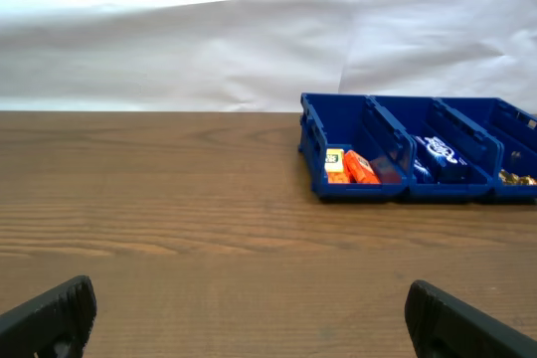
The blue-wrapped candy at [447, 167], left of the hand or right of it?
Right
how far away is the blue-wrapped candy at [447, 167] from the camera in this shot
37.8cm
